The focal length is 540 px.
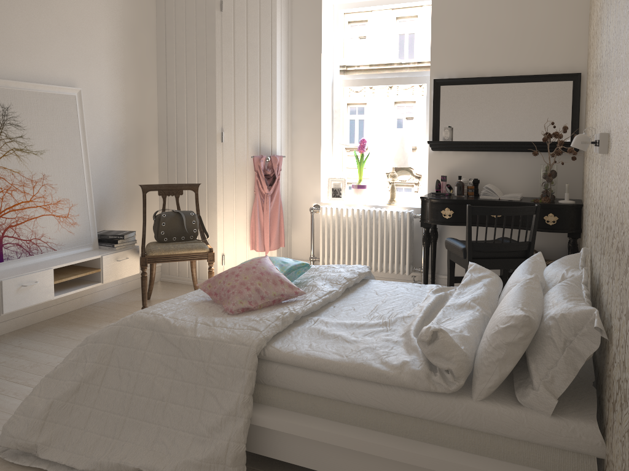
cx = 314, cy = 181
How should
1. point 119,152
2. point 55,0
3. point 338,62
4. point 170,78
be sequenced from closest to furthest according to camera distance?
1. point 55,0
2. point 119,152
3. point 170,78
4. point 338,62

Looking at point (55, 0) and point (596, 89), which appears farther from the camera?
point (55, 0)

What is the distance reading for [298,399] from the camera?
1.91m

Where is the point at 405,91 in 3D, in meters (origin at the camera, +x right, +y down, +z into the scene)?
(0.78, -0.78, 4.69)

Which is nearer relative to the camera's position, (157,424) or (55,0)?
(157,424)

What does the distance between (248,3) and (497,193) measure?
249 cm

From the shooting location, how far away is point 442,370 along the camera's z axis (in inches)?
68.9

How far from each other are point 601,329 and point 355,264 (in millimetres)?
3101

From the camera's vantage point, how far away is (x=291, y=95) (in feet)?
15.9

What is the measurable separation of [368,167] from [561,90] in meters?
1.69

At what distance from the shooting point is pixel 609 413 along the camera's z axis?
148 cm

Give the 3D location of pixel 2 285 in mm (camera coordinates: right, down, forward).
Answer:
(-1770, 593, 3071)

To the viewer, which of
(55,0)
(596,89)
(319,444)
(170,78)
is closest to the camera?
(319,444)

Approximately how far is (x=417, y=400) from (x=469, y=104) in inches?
116

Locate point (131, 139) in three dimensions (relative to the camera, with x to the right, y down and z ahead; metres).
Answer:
(-1.49, -0.34, 4.42)

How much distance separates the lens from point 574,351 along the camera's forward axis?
1610 millimetres

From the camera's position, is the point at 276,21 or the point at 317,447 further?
the point at 276,21

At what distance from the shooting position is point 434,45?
14.1 ft

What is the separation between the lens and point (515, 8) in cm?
405

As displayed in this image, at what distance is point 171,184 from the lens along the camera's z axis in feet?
14.2

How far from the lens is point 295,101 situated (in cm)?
485

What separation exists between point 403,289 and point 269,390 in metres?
1.04

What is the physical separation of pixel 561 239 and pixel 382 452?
2.85 meters
